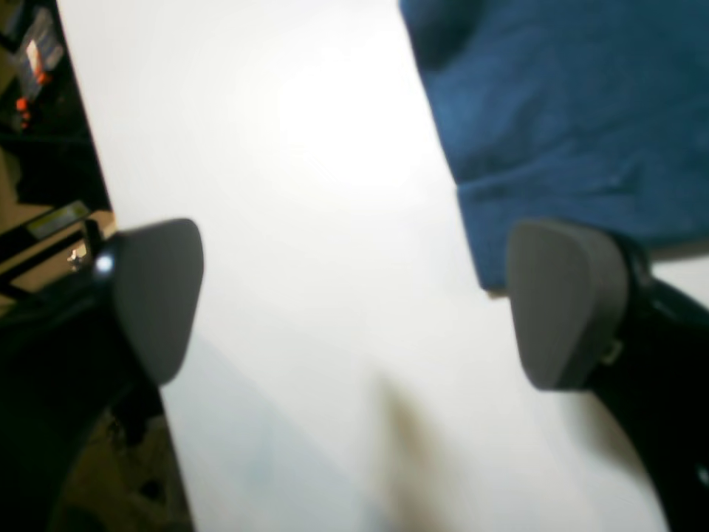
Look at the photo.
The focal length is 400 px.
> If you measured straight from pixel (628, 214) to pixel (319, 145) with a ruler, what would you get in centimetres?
14.8
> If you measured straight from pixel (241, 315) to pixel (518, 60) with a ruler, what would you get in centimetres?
20.2
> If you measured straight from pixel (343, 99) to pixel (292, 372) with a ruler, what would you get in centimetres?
15.4
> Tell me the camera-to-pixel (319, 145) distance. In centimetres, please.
21.9
